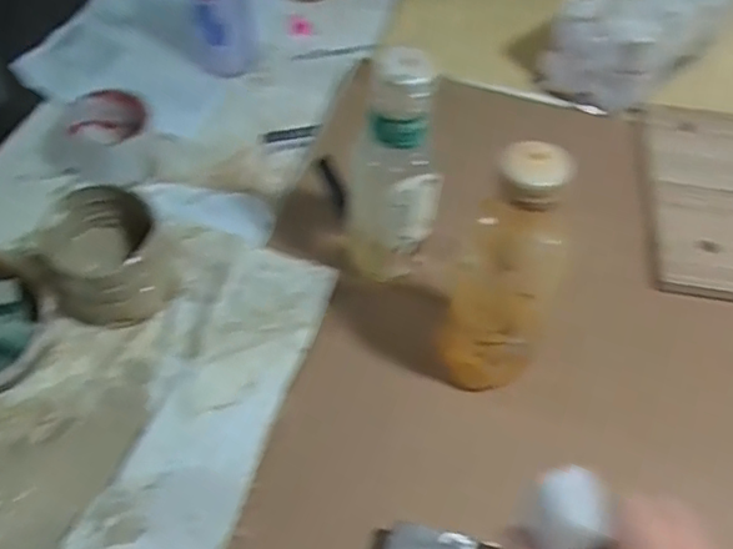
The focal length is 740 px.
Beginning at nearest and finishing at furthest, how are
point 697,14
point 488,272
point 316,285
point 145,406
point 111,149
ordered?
point 488,272, point 145,406, point 316,285, point 111,149, point 697,14

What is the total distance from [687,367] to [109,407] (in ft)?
1.54

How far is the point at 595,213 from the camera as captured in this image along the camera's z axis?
677 mm

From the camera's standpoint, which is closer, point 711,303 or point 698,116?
point 711,303

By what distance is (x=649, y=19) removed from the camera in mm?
692

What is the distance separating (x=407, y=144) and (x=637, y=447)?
1.065 ft

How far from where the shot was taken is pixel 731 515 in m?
0.63

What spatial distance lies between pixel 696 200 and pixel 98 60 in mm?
615

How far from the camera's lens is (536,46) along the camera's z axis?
31.77 inches

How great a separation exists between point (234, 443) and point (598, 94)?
496mm

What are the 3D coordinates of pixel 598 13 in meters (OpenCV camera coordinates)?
(0.217, -0.245, 0.702)

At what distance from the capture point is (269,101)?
30.51 inches

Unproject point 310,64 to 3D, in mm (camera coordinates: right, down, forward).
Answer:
(-60, -225, 794)

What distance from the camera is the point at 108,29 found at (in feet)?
2.60

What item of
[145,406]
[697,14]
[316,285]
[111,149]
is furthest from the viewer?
[697,14]

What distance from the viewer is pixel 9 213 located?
663 millimetres

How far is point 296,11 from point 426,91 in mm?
430

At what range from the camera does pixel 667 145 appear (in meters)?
0.72

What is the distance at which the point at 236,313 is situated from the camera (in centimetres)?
58.6

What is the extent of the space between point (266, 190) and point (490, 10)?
0.40 meters

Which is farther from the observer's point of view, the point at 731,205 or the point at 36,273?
the point at 731,205

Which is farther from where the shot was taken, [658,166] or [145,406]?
[658,166]

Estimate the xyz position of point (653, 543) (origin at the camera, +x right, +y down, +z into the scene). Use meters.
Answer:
(0.104, 0.098, 0.272)
